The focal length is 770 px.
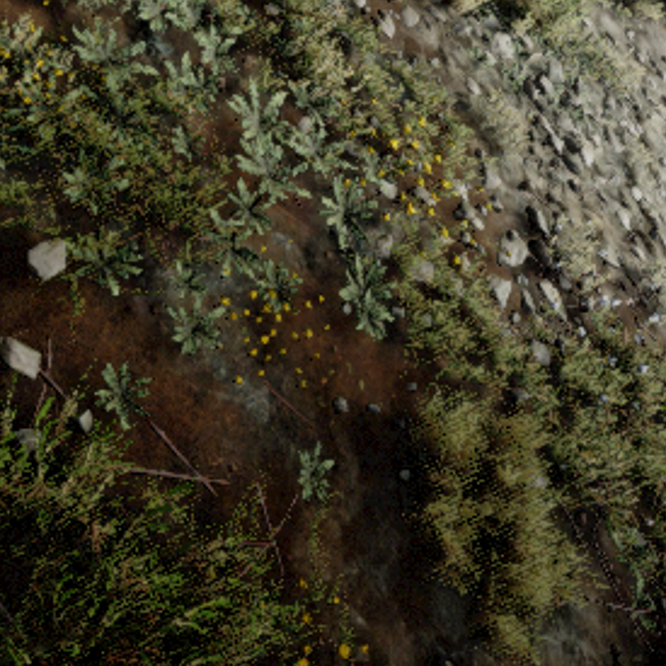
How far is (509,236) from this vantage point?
14.7ft

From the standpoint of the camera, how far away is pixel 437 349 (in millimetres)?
3769

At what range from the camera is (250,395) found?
3088 mm

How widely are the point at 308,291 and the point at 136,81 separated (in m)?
1.22

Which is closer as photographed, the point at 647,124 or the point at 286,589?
the point at 286,589

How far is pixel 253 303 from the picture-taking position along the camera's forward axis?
3.26 meters

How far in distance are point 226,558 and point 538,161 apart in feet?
11.3

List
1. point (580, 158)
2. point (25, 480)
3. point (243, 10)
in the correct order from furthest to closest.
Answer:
1. point (580, 158)
2. point (243, 10)
3. point (25, 480)

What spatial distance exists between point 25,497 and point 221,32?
244 centimetres

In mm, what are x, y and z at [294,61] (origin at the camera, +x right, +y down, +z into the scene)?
(-210, -1474, 3999)

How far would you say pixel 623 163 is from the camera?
5.80 metres

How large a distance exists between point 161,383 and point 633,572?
8.47ft

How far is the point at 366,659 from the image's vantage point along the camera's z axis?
9.66ft

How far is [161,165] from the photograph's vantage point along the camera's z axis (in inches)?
127

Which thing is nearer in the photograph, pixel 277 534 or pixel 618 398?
pixel 277 534

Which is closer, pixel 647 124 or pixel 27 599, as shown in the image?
pixel 27 599

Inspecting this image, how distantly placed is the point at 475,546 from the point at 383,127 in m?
2.16

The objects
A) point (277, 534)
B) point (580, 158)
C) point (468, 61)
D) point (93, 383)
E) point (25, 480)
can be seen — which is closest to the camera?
point (25, 480)

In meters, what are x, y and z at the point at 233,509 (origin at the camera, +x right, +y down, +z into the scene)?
(-0.36, 0.61, 2.88)

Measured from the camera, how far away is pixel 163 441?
2805 mm

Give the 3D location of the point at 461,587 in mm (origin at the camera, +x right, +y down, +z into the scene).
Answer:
(484, 938, 3148)

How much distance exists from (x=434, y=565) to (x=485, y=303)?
135 cm

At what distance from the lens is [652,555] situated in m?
4.10
